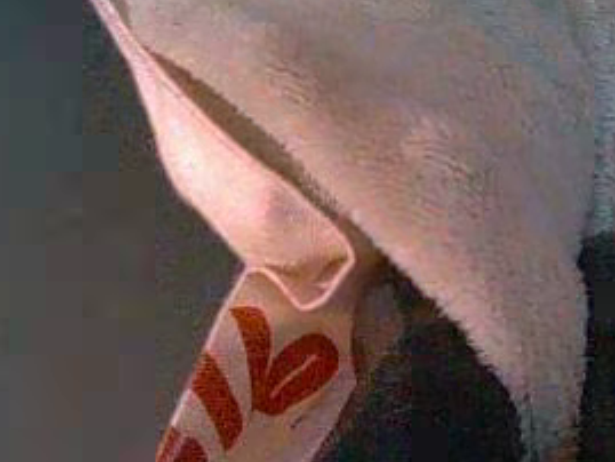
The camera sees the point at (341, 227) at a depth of 83 millimeters.
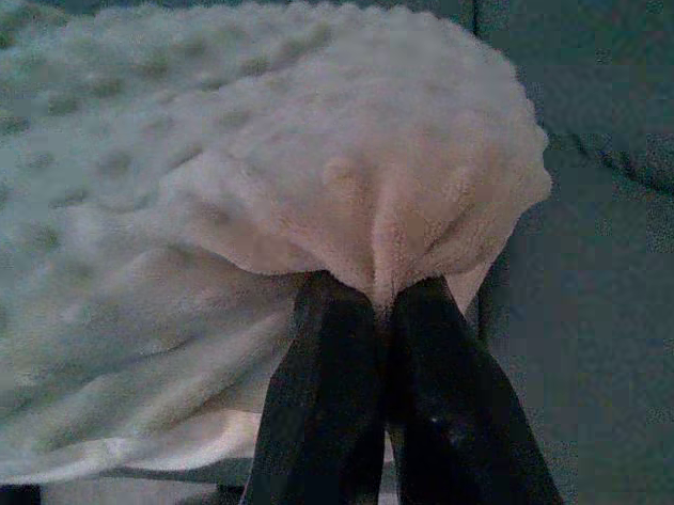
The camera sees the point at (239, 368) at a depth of 95 millimeters.
